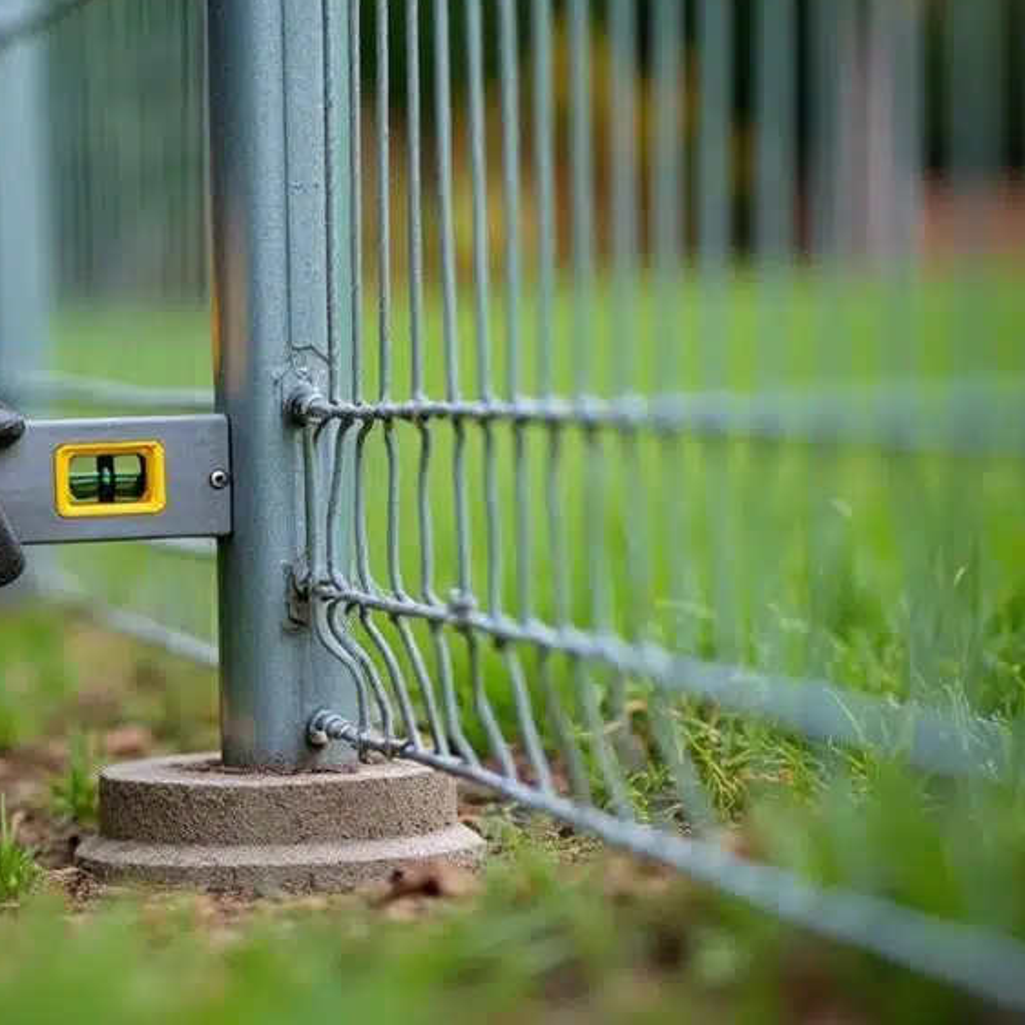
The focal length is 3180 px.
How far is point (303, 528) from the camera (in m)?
1.426
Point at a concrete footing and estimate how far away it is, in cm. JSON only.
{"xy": [270, 828], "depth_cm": 137.4}
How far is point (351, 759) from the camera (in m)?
1.419
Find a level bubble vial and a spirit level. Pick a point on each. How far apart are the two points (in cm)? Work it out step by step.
Level bubble vial: pixel (110, 480), depth: about 142.2 cm
Spirit level: pixel (19, 476), depth: about 140.7 cm
Offset across the image: about 4.0 cm
Depth offset = 142.2 - 140.7 = 1.5 cm
Distance = sqrt(offset across the image^2 + depth offset^2) = sqrt(4.0^2 + 1.5^2) = 4.3 cm
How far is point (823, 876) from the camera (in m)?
1.102
